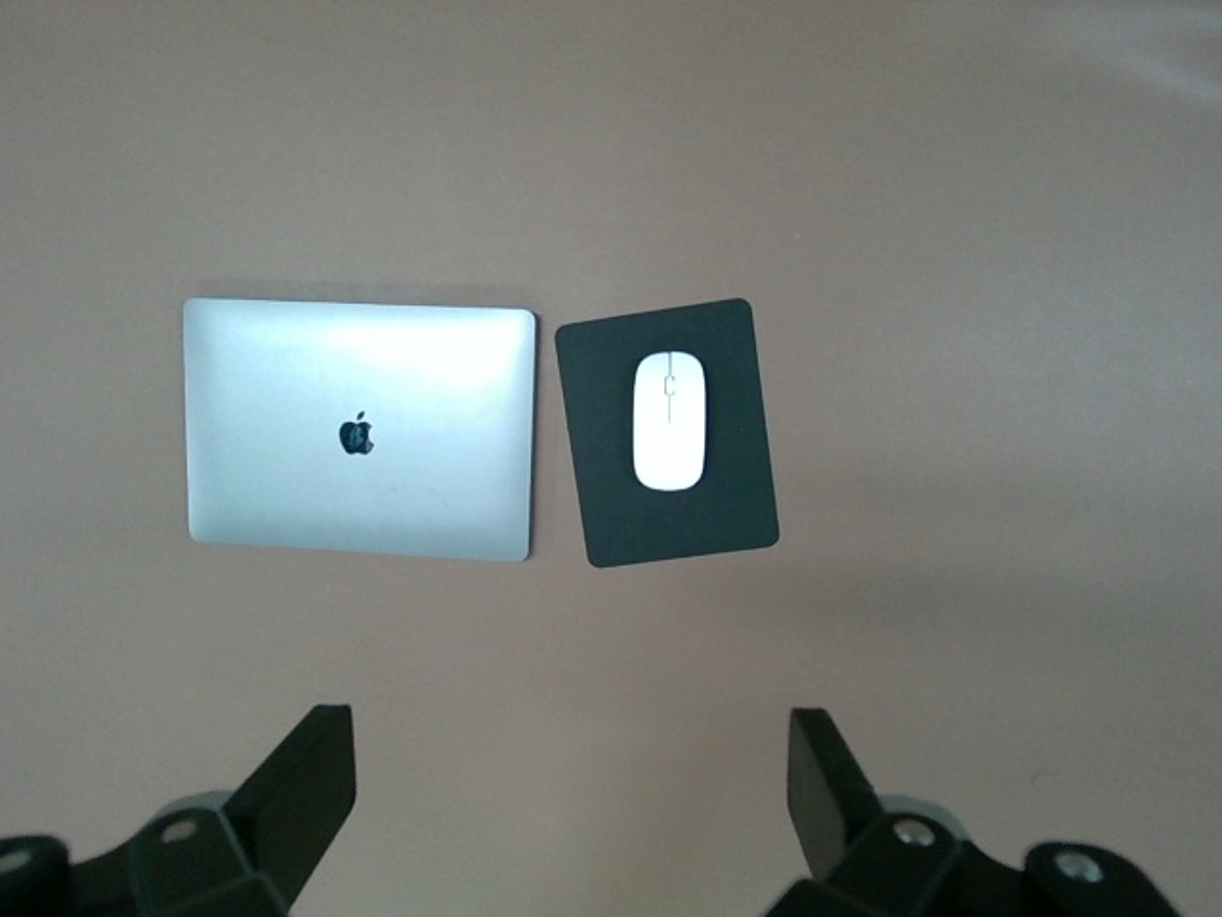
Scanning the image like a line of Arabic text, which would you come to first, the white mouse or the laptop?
the white mouse
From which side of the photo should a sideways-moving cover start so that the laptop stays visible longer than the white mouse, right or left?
right
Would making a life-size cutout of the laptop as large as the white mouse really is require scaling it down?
yes
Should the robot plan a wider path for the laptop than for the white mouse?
yes
